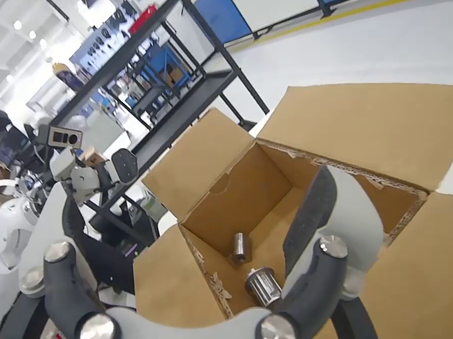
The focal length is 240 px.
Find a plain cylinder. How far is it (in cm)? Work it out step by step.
Location: (240, 246)
Edges: (242, 232), (242, 262)
Size in the image = 262 - 232 = 30 px
Real size ~ 5.8 cm
Distance from the camera = focal length * real size / size in the image = 240 * 5.8 / 30 = 46.4 cm
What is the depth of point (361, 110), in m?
0.319
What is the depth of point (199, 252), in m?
0.409
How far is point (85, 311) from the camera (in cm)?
6.2
